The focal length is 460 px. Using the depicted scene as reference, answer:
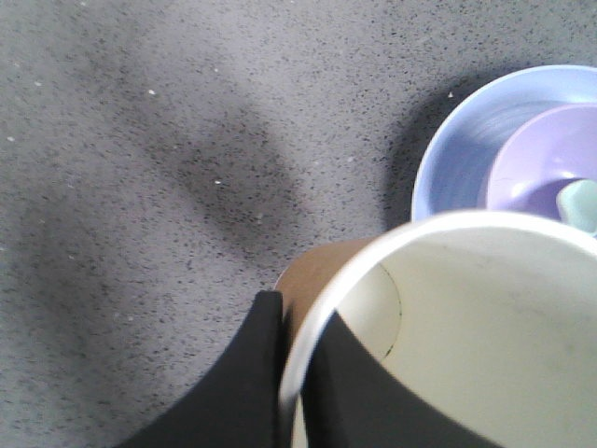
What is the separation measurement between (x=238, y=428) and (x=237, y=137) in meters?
0.270

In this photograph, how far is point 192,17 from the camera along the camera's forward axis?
339 mm

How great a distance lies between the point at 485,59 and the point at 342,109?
11.3 centimetres

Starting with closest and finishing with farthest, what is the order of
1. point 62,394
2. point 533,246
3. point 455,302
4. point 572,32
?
point 533,246 → point 455,302 → point 62,394 → point 572,32

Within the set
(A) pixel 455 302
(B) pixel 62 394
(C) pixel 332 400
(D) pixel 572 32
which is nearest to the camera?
(C) pixel 332 400

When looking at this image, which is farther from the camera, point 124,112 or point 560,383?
point 124,112

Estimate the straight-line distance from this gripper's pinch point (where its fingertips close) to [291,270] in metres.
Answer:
0.025

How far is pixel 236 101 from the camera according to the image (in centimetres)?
32.5

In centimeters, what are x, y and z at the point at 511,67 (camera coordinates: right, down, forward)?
(16.2, -10.1, 33.8)

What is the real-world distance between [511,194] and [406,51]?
0.413 feet

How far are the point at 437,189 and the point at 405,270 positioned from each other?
13.9 centimetres

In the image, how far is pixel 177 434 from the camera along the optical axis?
0.061 meters

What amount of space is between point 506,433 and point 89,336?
246 mm

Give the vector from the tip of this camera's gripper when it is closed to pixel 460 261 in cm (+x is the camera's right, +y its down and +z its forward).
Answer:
(4.8, -1.5, 0.8)

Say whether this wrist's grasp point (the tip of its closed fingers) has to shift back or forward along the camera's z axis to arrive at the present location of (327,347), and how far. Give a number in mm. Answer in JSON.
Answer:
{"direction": "back", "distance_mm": 33}

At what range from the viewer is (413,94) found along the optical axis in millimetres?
330

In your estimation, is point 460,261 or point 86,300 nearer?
point 460,261

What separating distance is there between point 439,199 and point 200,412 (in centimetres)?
25.7

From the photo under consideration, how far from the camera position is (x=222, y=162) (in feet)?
1.034

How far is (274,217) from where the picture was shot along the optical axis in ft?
1.010

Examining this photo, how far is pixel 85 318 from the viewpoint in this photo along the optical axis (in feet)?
0.949

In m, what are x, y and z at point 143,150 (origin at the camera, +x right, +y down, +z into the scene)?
(-0.099, -0.038, 0.315)

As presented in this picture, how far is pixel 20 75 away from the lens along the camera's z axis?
324mm

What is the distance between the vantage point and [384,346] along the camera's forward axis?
0.191 meters

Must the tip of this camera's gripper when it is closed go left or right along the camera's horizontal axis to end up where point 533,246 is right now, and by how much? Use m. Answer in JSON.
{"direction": "right", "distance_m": 0.049}

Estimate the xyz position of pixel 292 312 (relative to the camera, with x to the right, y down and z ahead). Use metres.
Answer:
(0.001, 0.024, 0.102)

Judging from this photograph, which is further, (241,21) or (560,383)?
(241,21)
